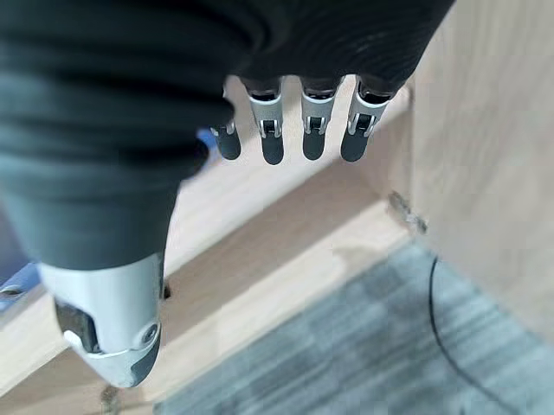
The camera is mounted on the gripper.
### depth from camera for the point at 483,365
51.4 cm

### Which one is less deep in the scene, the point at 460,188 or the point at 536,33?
the point at 536,33

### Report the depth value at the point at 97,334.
9.3 cm

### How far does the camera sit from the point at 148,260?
8.4 cm

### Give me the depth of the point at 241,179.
34.7 cm

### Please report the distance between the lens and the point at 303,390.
62.2 cm

